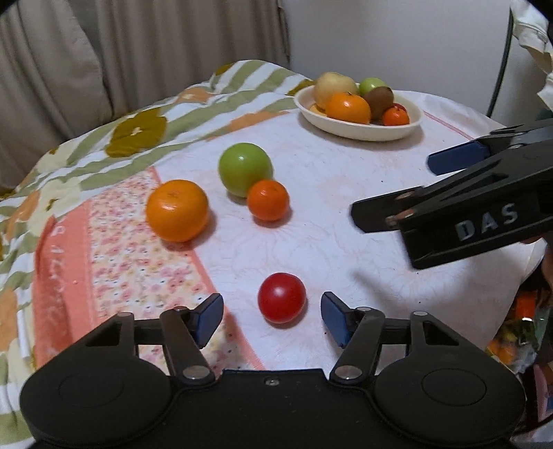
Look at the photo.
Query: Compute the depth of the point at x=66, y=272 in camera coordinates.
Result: That's 0.210 m.
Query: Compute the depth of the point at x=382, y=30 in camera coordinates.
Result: That's 0.700 m.
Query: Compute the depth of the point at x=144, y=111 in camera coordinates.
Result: That's 0.817 m.
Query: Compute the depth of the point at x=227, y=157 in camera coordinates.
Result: That's 0.227 m.
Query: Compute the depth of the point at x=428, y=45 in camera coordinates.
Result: That's 0.589 m.
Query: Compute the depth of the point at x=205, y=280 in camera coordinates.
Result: That's 0.196 m.
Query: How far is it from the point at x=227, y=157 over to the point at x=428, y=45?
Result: approx 0.932 m
